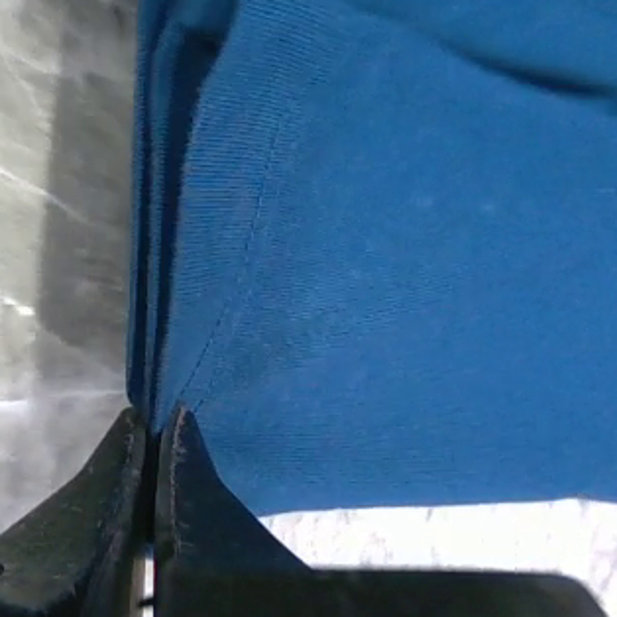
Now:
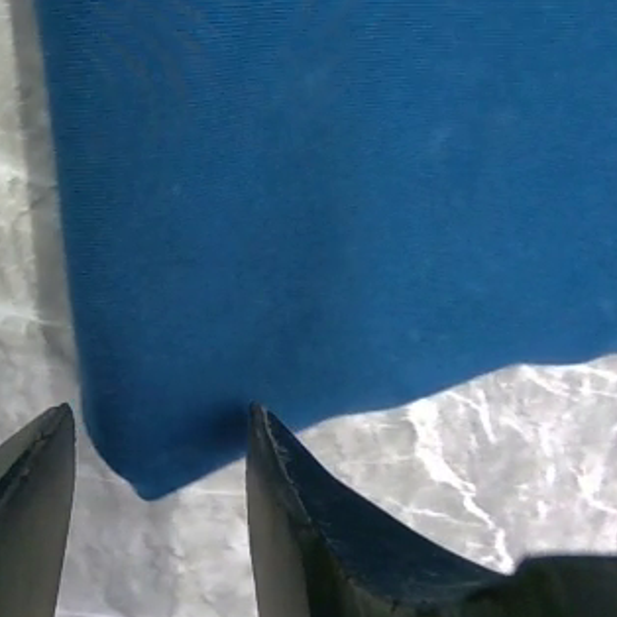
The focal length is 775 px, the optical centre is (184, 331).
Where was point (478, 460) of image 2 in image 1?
out of view
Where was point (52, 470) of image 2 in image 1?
on the gripper
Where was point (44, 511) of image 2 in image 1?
on the gripper
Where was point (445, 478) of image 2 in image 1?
out of view
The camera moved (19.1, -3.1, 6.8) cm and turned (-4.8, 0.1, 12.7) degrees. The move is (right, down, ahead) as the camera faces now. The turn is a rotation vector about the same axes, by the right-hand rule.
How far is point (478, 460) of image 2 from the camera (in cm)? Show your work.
In image 1: out of view, so can't triangulate
Depth by eye ≈ 22.3 cm
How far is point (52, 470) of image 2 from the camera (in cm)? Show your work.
In image 1: it moves with the camera, so can't triangulate
Depth by eye ≈ 12.5 cm
